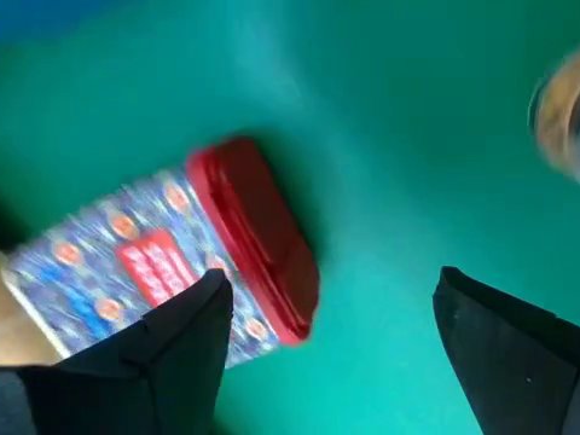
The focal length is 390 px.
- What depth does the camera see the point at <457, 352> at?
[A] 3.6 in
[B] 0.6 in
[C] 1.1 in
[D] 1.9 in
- A
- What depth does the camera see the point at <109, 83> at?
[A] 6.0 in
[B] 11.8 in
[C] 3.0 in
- A
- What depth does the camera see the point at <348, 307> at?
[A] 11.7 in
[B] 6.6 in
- B
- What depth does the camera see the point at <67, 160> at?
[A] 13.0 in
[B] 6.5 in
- B
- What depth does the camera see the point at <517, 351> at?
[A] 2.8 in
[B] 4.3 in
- A
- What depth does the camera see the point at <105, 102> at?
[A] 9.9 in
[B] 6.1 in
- B
